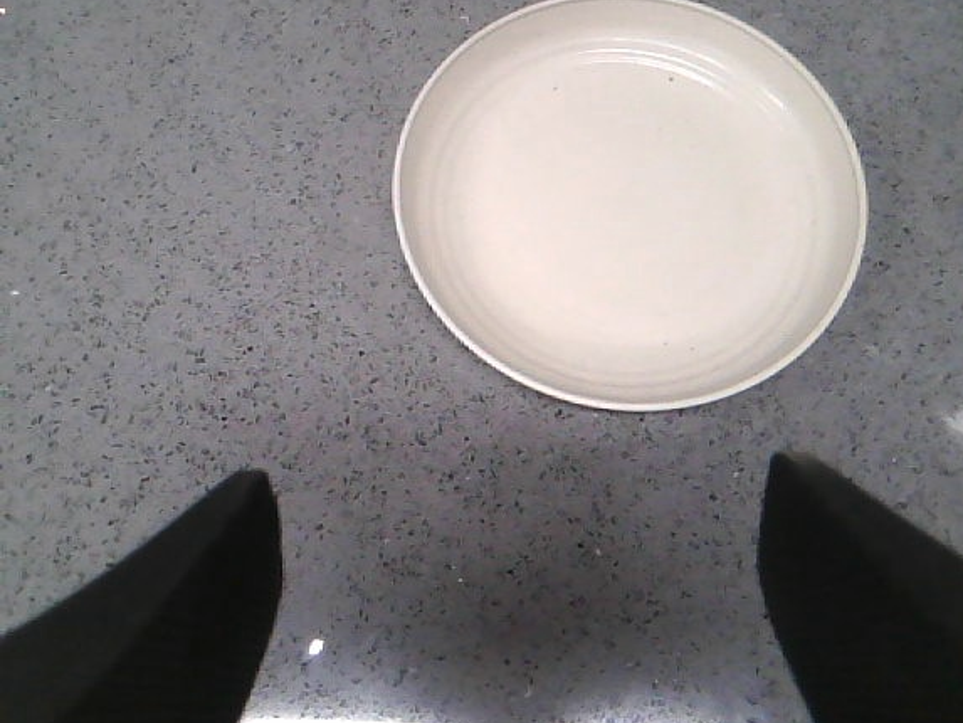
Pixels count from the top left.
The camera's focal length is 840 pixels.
the white plate seen at (629, 192) offset from the gripper tips along pointing direction (mm): 258
the white plate seen at (629, 192) left/right from fingers (mm; positive means left): -53
